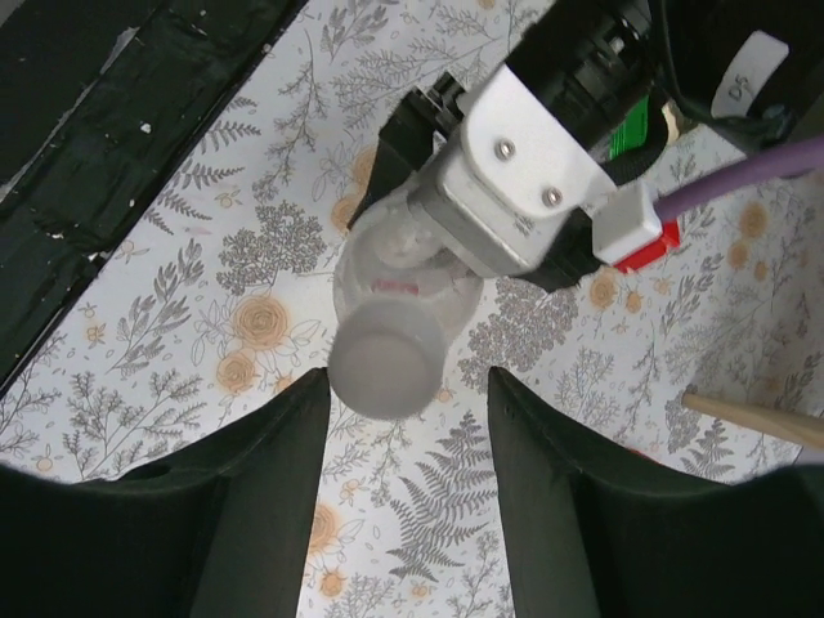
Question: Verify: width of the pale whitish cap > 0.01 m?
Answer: yes

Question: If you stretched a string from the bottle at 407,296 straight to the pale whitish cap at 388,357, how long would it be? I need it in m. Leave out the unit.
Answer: 0.017

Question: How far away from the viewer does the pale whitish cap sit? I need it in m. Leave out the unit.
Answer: 0.135

